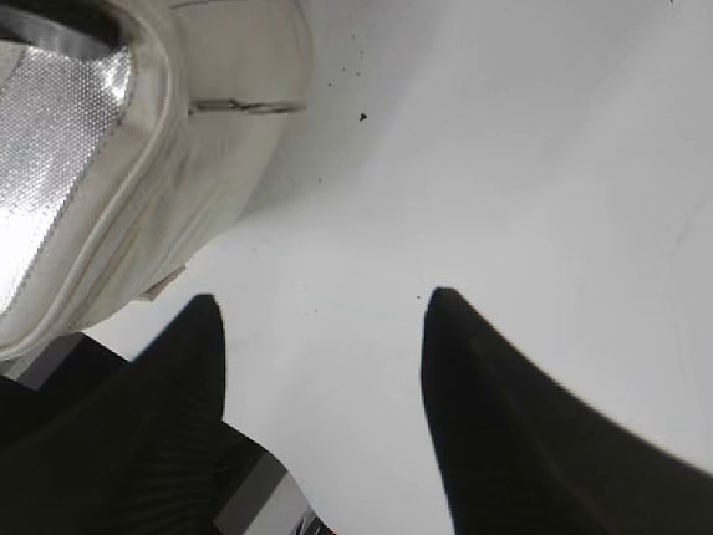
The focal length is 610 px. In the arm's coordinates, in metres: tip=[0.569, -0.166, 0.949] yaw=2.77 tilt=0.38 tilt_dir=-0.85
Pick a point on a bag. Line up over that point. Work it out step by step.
Bag: pixel (112, 106)
Where the gripper would land: (434, 188)
Error right in the picture ≈ -0.072 m
Error up in the picture ≈ 0.041 m
Picture right, in the arm's axes = (cos(yaw), sin(yaw)) = (cos(2.77), sin(2.77)) = (-0.932, 0.363)
Picture up, in the arm's axes = (-sin(yaw), cos(yaw)) = (-0.363, -0.932)
Move = error right · picture right + error up · picture up = -0.072 · (-0.932, 0.363) + 0.041 · (-0.363, -0.932) = (0.052, -0.064) m
Goal = tip + move = (0.569, -0.166) + (0.052, -0.064) = (0.621, -0.230) m
Distance to move = √(0.052² + (-0.064)²) = 0.082 m
Lined up to begin with (within 0.02 m)? 0.082 ≥ 0.02, so no
